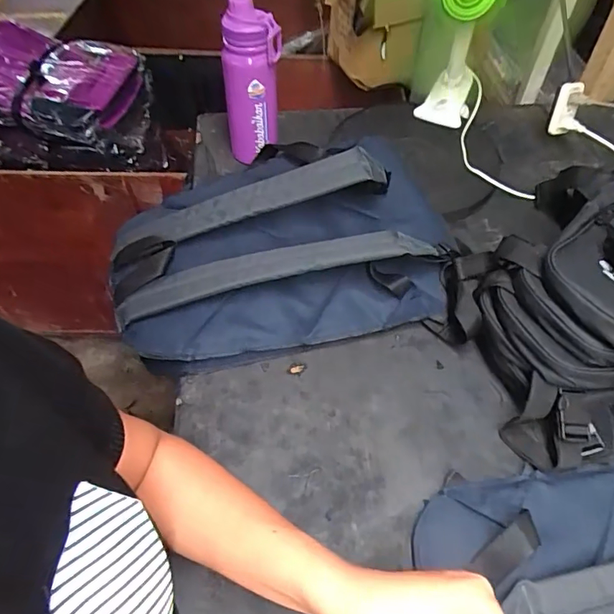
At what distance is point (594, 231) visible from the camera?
53.0 cm

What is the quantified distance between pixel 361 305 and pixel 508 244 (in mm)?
182

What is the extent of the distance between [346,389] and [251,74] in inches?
18.08

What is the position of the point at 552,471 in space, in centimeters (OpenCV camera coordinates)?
(24.8, 16.6, 47.8)

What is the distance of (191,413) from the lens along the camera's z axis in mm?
517

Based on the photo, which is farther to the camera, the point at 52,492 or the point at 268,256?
the point at 268,256

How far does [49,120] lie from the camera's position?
1186 mm

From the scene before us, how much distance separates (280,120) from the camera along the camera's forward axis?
35.09 inches

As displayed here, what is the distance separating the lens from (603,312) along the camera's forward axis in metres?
0.446

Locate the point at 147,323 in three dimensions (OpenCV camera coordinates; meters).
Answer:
(-0.186, 0.020, 0.552)

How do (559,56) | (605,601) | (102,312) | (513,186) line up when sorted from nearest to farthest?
1. (605,601)
2. (513,186)
3. (102,312)
4. (559,56)

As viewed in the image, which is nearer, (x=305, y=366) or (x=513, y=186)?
(x=305, y=366)

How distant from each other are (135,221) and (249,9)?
0.317 meters

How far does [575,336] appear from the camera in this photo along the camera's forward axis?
1.532 ft

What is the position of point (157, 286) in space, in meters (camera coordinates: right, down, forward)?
(-0.179, -0.024, 0.566)

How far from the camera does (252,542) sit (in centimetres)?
32.3

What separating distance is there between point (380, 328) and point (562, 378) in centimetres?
20.4

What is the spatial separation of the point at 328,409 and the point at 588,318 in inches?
10.85

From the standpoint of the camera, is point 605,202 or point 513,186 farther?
point 513,186

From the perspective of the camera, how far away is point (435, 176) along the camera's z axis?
0.742 metres

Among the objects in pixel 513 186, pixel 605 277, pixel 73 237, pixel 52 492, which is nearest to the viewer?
pixel 52 492

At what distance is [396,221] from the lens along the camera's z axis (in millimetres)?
650

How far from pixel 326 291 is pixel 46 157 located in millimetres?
1058
